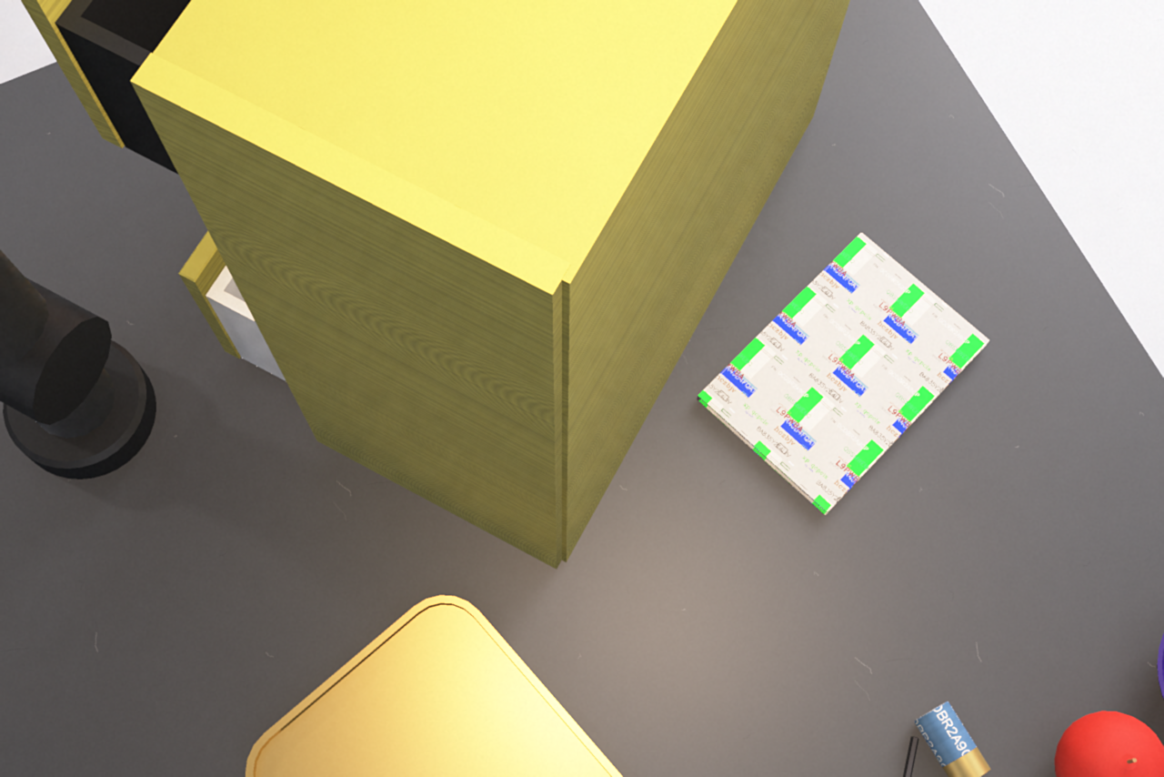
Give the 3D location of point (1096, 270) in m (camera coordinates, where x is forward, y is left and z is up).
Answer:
(1.794, -0.613, 0.140)

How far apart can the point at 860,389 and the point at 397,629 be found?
0.36 m

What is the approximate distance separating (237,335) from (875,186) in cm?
47.9

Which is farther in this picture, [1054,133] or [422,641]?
[1054,133]

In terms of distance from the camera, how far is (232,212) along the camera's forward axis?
26.91 inches

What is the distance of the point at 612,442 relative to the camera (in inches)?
37.21

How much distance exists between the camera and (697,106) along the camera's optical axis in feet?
2.13

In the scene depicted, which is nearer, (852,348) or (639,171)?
(639,171)

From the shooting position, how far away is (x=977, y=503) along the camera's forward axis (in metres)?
1.05

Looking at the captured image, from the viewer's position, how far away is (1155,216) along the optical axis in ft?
5.97

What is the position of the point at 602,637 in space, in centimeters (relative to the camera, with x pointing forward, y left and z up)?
(101.2, -1.4, -16.7)

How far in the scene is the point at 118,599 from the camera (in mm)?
1017

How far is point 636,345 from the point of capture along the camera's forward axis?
83.0 cm

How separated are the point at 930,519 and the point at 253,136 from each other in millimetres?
614

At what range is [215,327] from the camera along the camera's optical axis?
1010 millimetres

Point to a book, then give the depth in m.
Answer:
(842, 372), 1.066 m

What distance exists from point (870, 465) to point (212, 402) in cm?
46.4

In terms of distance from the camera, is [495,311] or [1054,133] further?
[1054,133]
